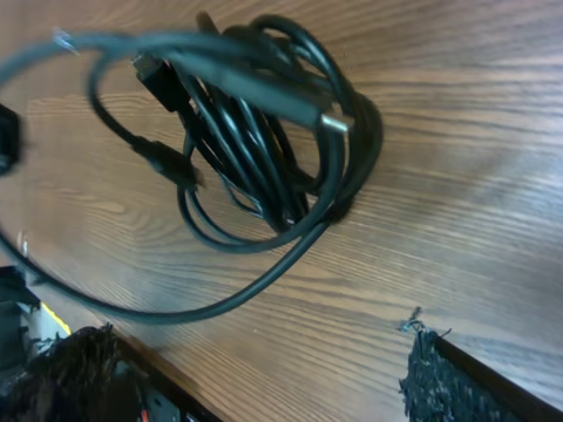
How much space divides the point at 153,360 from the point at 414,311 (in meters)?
0.38

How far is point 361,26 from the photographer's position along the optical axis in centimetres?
29.0

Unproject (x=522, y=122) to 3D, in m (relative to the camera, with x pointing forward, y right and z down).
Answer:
(0.229, 0.142, -0.052)

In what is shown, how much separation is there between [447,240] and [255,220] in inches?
6.99

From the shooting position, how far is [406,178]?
276mm

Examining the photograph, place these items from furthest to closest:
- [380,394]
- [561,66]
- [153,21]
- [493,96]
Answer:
[153,21]
[380,394]
[493,96]
[561,66]

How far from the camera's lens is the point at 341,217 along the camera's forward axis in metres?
0.31

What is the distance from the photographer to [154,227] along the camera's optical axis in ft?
1.60

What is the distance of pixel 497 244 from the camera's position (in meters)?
0.24

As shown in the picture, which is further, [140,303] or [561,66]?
[140,303]

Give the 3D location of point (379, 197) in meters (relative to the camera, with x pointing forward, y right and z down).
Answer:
(0.289, 0.073, -0.010)

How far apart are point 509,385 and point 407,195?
0.712ft

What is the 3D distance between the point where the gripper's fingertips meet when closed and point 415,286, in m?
0.21

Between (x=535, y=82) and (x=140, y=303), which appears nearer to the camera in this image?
(x=535, y=82)

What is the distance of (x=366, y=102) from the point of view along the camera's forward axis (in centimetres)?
29.1

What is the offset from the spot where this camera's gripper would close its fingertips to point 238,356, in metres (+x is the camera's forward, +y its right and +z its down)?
(0.303, -0.041, 0.119)

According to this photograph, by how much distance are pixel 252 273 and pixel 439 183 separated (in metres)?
0.20

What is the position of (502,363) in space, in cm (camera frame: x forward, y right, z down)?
(24.3, 13.8, 9.6)

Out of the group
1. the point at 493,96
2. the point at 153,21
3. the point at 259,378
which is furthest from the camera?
the point at 153,21

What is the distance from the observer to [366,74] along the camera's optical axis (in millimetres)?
290

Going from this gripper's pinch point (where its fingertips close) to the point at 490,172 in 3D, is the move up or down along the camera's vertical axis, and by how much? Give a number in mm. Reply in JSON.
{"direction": "up", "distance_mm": 58}

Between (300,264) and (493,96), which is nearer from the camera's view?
(493,96)

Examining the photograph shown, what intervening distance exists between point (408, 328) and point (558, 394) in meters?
0.09

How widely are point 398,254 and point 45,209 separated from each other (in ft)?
2.43

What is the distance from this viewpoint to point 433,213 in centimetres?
26.5

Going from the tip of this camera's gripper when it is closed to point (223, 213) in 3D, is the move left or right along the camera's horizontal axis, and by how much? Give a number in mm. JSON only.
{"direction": "left", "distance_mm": 57}

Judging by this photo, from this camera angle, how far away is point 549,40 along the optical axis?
0.720 ft
